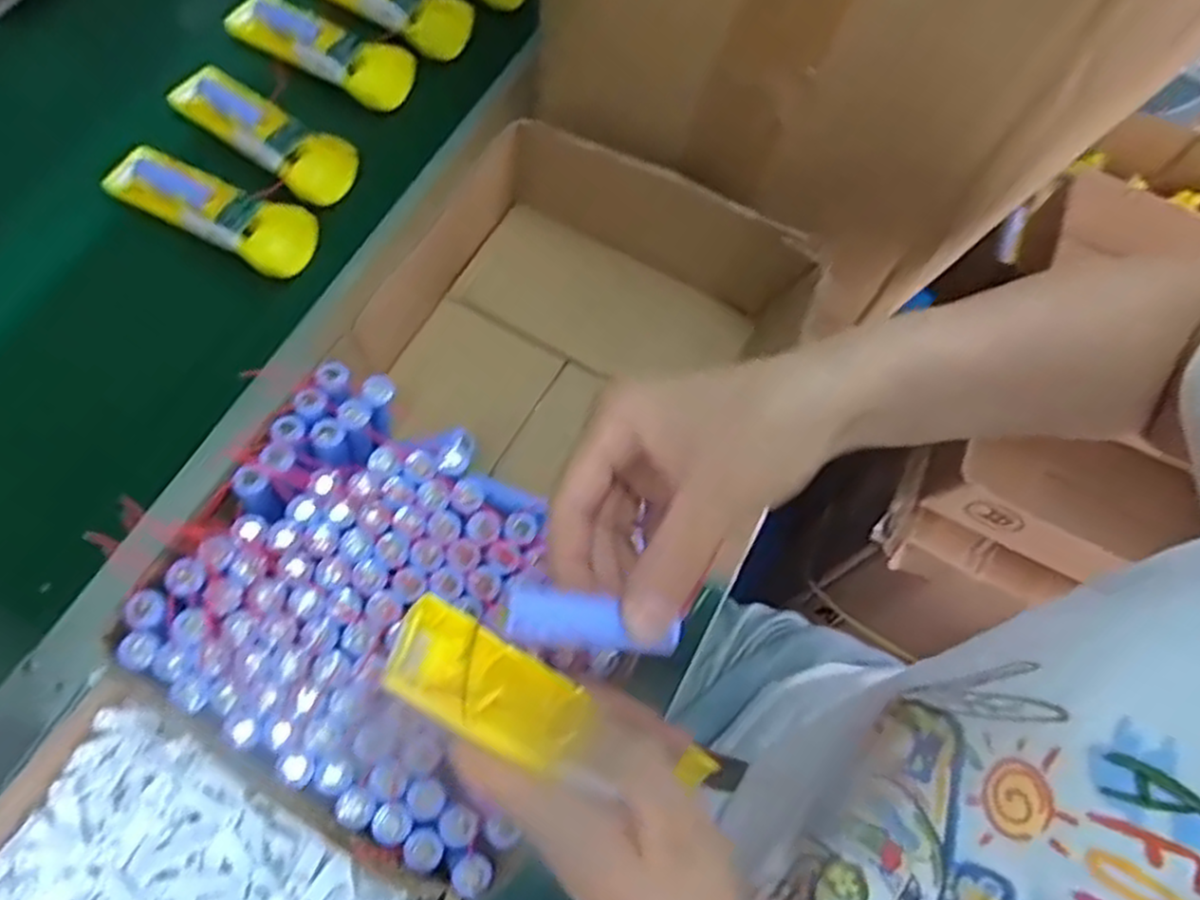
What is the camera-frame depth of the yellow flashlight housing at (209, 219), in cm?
55.2
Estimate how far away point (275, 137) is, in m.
0.569
